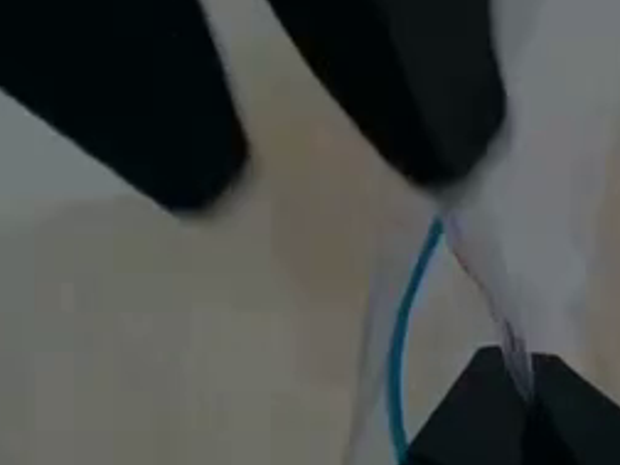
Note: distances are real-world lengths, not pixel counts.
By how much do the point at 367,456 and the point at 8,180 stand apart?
0.475 feet

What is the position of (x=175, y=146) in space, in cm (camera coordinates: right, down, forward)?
(-1.4, -0.9, 8.9)

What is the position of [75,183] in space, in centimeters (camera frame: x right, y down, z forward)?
(-7.4, -1.6, 27.1)

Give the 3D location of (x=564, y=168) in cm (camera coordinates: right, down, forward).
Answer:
(8.4, -2.1, 25.4)

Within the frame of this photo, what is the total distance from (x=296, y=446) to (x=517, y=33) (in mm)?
153

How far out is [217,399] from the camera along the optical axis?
257 millimetres

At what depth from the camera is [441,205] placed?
0.841ft

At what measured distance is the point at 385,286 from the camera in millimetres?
256

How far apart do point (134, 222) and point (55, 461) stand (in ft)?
0.26

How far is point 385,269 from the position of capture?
0.841ft

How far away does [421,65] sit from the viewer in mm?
61

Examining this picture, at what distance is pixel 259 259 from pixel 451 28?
7.90 inches

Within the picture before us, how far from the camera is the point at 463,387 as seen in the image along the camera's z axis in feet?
0.28

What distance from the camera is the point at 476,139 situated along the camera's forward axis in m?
0.07

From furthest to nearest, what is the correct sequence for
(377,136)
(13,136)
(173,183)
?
(13,136) → (173,183) → (377,136)

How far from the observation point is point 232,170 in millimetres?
95

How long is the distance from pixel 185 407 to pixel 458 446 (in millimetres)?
196

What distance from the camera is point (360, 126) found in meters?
0.07

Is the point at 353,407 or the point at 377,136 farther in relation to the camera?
the point at 353,407

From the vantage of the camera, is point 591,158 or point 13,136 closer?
point 591,158

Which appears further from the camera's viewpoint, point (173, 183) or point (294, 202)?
point (294, 202)

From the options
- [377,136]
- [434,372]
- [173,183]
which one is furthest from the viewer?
[434,372]

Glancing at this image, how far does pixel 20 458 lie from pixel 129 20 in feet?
0.70
